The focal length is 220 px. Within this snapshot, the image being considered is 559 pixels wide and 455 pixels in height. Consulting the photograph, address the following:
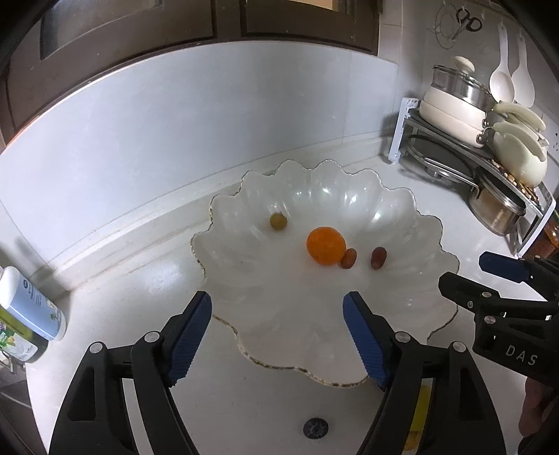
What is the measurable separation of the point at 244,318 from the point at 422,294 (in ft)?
0.62

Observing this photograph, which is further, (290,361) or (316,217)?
(316,217)

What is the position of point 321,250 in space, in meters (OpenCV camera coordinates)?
(0.048, 0.013, 0.230)

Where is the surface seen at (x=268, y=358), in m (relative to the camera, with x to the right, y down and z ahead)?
(-0.006, 0.084, 0.133)

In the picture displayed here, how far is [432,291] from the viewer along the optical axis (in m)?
0.18

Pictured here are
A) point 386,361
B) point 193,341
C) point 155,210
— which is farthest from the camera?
point 155,210

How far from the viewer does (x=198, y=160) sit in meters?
0.27

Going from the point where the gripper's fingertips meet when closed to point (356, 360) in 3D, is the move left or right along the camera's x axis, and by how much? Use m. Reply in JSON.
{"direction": "right", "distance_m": 0.067}

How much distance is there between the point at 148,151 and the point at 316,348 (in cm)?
28.9

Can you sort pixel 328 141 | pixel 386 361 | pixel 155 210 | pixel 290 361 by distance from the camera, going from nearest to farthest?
pixel 386 361
pixel 290 361
pixel 155 210
pixel 328 141

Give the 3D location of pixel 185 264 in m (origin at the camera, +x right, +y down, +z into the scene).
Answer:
(-0.122, 0.036, 0.266)

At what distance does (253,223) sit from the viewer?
0.27 m

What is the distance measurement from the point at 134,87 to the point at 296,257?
0.929ft

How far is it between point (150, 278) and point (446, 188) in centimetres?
62.6

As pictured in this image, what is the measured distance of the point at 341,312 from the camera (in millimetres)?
213

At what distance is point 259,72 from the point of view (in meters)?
0.22

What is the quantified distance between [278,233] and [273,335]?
0.14m

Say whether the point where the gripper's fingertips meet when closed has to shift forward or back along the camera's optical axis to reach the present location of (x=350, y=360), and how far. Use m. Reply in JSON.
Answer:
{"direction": "forward", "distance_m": 0.022}

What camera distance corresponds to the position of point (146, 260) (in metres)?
0.27

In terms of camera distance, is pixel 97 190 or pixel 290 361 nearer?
pixel 290 361

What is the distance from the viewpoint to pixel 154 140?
213 millimetres

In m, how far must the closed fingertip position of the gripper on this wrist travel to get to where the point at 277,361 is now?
0.05

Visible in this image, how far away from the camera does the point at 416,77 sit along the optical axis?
1.214ft

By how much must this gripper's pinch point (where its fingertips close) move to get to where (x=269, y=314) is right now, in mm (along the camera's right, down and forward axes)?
(-7, 42, 77)

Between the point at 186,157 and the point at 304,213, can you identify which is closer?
the point at 186,157

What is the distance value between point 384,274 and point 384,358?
0.20 metres

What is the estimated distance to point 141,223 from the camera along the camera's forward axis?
0.26m
